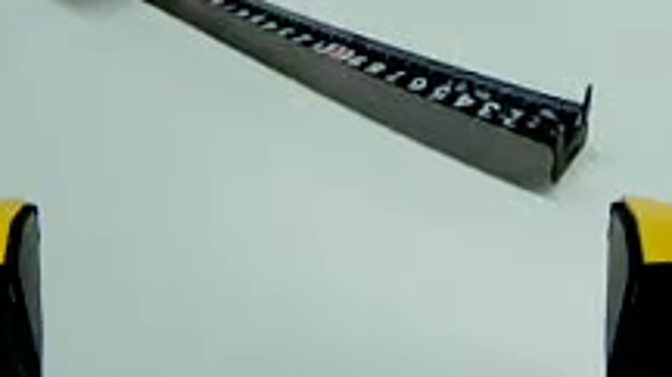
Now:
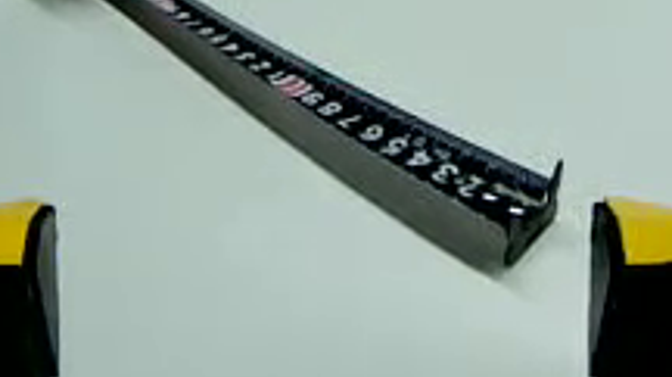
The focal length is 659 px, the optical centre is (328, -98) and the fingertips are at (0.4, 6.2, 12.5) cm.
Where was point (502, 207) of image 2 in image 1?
[544, 131]
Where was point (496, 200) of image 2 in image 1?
[538, 126]
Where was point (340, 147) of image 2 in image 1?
[387, 100]
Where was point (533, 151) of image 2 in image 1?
[561, 85]
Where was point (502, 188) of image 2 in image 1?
[542, 115]
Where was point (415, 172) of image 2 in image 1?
[463, 111]
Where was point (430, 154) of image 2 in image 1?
[472, 96]
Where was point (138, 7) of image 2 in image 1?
out of view
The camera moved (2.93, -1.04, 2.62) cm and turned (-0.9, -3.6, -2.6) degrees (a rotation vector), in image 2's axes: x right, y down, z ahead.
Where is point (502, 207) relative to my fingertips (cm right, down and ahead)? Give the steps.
Match in image 1: (544, 131)
Lens distortion: large, but it has little effect on this depth
With the camera's turn undone = (544, 131) rotated by (0.9, 3.6, 2.6) degrees = (579, 135)
Disparity in x = 579 - 502 = 77 px
Pixels from centre = 579 - 328 = 251 px
Depth = (focal length × move right - pixels from centre × move ahead) / disparity = (659 × 2.93 - 251 × 2.62) / 77 = (1930.87 - 657.62) / 77 = 1273.25 / 77 = 16.5 cm
Right of the camera ≈ 4.8 cm
Down from the camera ≈ 8.5 cm
Offset = (right, down, depth) - fingertips = (4.8, 8.5, 16.5) - (0.4, 6.2, 12.5) = (4.4, 2.3, 4.0) cm
Would the fingertips close on that exact spot? no
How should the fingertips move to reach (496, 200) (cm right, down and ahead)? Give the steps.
Match in image 1: (538, 126)
Lens distortion: large, but it has little effect on this depth
With the camera's turn undone = (538, 126) rotated by (0.9, 3.6, 2.6) degrees = (573, 130)
Disparity in x = 573 - 496 = 77 px
Pixels from centre = 573 - 328 = 245 px
Depth = (focal length × move right - pixels from centre × move ahead) / disparity = (659 × 2.93 - 245 × 2.62) / 77 = (1930.87 - 641.9) / 77 = 1288.97 / 77 = 16.7 cm
Right of the camera ≈ 4.7 cm
Down from the camera ≈ 8.3 cm
Offset = (right, down, depth) - fingertips = (4.7, 8.3, 16.7) - (0.4, 6.2, 12.5) = (4.3, 2.1, 4.2) cm
Would the fingertips close on that exact spot? no
